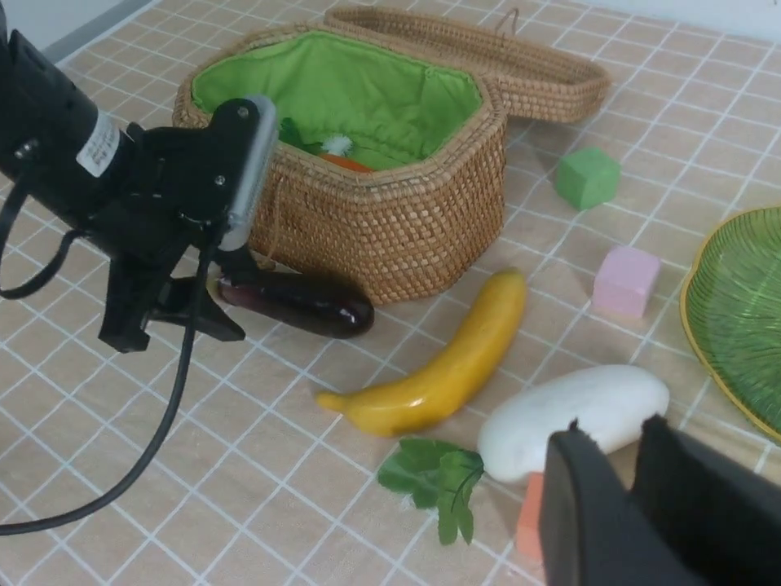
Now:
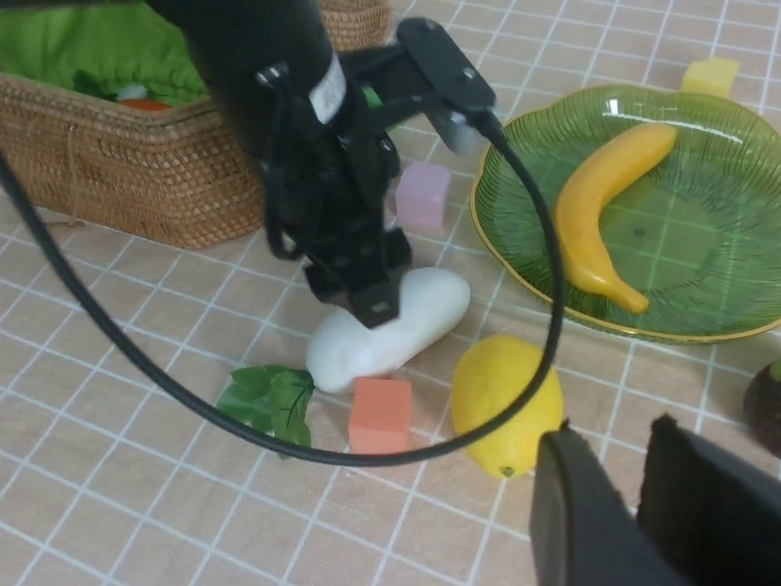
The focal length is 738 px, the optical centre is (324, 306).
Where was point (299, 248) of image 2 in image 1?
moved
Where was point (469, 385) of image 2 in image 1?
hidden
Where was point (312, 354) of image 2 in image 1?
[486, 435]
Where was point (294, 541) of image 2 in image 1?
out of view
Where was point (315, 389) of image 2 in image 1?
[484, 475]
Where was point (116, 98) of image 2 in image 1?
[323, 149]
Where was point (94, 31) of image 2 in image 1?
[313, 83]
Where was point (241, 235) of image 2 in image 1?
[424, 296]
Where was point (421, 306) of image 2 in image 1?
[613, 406]
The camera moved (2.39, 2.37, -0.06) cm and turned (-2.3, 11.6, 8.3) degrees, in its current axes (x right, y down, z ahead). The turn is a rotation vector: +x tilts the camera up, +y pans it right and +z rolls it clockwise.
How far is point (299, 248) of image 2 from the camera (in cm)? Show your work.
Match in image 1: it moved, so can't triangulate
Depth ≈ 37.3 cm
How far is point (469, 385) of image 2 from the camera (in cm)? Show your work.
Match in image 1: hidden, so can't triangulate
Depth ≈ 42.8 cm
